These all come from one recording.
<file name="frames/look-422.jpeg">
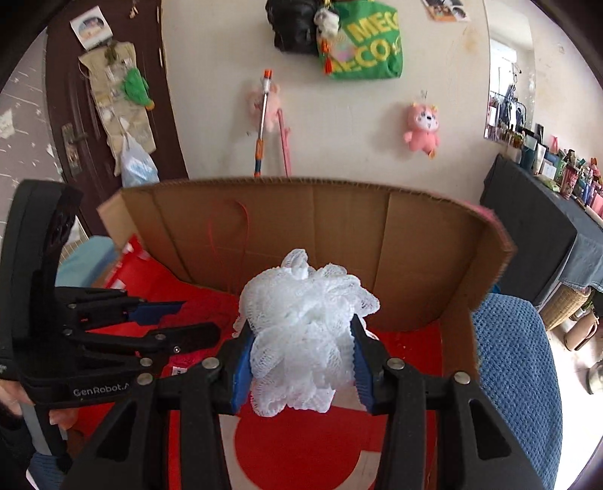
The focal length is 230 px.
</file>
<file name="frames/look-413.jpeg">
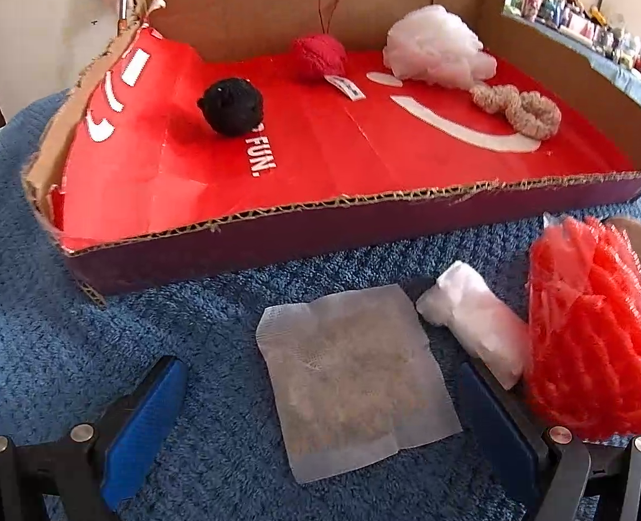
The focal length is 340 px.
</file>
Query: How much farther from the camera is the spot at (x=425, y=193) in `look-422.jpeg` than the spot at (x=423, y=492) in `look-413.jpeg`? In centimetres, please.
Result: 3cm.
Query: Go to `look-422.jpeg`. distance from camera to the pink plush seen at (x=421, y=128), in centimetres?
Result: About 76cm.
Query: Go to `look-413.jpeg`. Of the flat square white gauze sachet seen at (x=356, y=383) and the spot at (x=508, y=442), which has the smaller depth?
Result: The spot at (x=508, y=442).
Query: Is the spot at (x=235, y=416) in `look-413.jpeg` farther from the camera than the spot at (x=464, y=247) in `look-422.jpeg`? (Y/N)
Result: N.
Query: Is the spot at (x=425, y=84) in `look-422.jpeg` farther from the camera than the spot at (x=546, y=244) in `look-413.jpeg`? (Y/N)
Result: Y.
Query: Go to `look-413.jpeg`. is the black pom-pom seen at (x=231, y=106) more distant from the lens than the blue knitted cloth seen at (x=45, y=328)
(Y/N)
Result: Y.
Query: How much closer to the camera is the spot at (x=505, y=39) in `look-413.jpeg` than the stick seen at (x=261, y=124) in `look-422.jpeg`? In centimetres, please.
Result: 64cm.
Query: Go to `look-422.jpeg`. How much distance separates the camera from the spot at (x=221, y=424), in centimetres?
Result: About 15cm.
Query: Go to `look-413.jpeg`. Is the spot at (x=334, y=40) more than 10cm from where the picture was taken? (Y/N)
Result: Y.
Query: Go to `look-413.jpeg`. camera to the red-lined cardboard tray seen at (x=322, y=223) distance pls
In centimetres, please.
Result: About 11cm.
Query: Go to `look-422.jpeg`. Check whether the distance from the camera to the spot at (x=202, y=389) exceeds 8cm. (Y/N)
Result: N.
